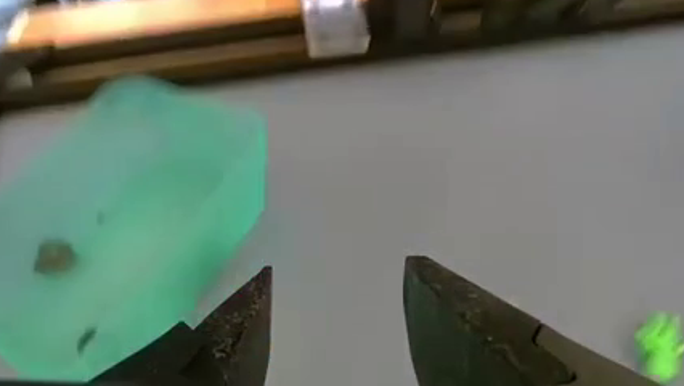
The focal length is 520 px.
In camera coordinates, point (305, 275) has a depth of 320 millimeters.
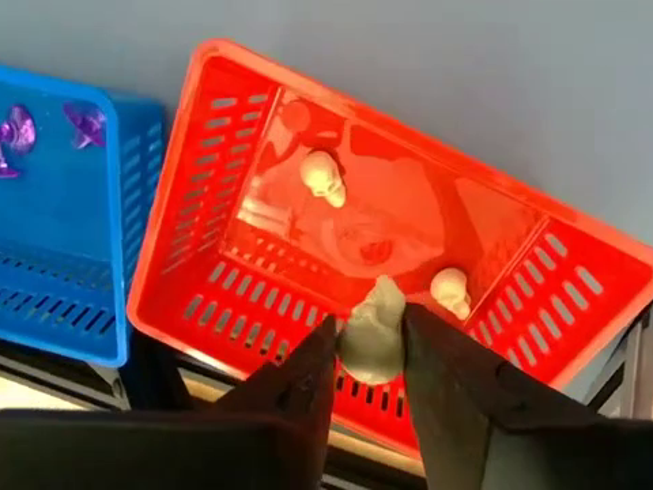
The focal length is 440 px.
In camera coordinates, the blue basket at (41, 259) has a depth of 228 millimeters.
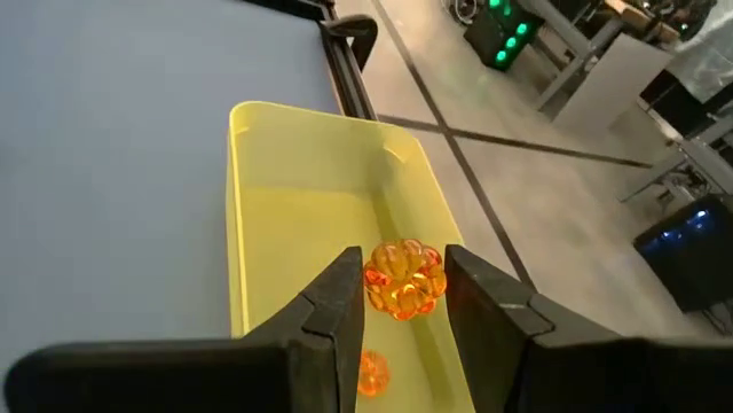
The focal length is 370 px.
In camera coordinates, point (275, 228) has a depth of 250 millimeters.
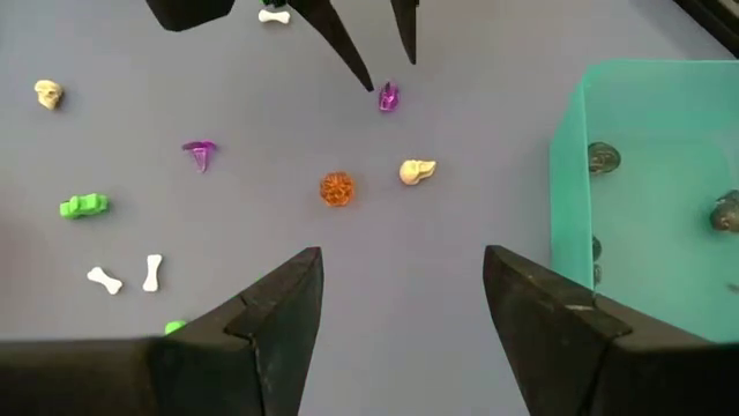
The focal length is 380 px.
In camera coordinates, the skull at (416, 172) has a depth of 247 millimeters.
